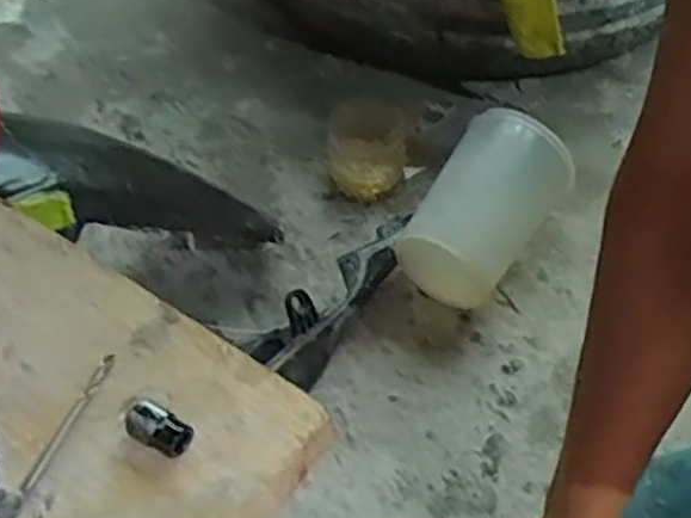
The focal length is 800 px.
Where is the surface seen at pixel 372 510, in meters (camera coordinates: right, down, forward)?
(0.023, 0.189, 0.623)

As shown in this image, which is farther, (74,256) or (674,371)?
(674,371)

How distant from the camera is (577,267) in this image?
2.333 feet

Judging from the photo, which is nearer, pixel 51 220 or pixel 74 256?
pixel 74 256

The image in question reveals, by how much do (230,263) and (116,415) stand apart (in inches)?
20.54

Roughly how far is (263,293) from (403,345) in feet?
0.47

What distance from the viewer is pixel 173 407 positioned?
0.25m

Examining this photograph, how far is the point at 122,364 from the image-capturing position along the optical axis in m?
0.26

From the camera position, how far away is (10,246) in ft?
0.97

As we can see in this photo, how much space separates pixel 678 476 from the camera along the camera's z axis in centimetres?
53.2

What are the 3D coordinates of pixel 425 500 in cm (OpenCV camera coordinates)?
(6.3, 18.3, 61.9)

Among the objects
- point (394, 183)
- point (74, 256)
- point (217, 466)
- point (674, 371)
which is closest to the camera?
point (217, 466)

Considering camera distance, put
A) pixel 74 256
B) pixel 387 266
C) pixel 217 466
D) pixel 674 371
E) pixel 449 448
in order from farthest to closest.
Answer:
pixel 387 266
pixel 449 448
pixel 674 371
pixel 74 256
pixel 217 466

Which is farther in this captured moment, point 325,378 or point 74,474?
point 325,378

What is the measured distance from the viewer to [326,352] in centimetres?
68.9

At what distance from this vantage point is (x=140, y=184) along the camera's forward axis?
2.018ft

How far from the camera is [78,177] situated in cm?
57.4

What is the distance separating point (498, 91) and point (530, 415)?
39.2 centimetres

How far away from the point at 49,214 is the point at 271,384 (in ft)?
1.10

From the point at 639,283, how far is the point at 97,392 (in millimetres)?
251

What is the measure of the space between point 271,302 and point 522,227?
0.24 meters

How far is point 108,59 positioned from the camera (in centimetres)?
97.2

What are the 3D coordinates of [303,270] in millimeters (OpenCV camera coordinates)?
(-36, 10, 767)
